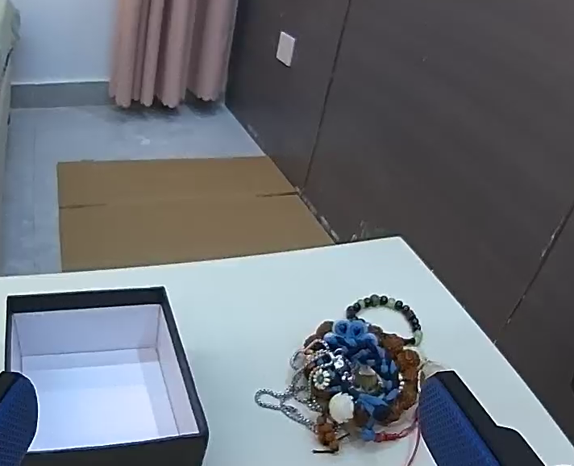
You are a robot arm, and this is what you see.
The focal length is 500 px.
which nearer point (240, 76) vs point (422, 347) ... point (422, 347)
which nearer point (32, 338) vs point (272, 282) ... point (32, 338)
which nearer point (214, 14) vs point (94, 386) ... point (94, 386)
point (103, 147) ↔ point (240, 76) distance (centimeters) ... 58.3
